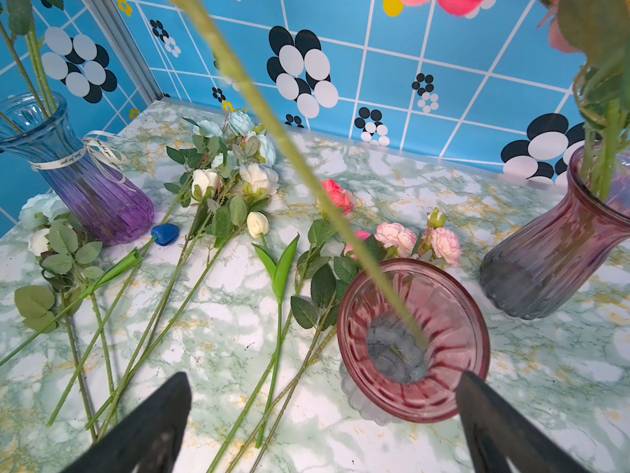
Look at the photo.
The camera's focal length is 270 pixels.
Compute the depth of the pink vase at <350, 330> in camera coordinates. No need to be exact.

19 cm

Compute the depth of pixel <53, 45> in camera coordinates. No need to be exact.

57 cm

Compute the depth of pixel <252, 392> in camera coordinates. No need to be exact.

36 cm

Compute the depth of pixel <440, 418> in camera coordinates. No need to be exact.

16 cm

Compute the depth of pixel <288, 73> in camera coordinates. No need to be exact.

58 cm

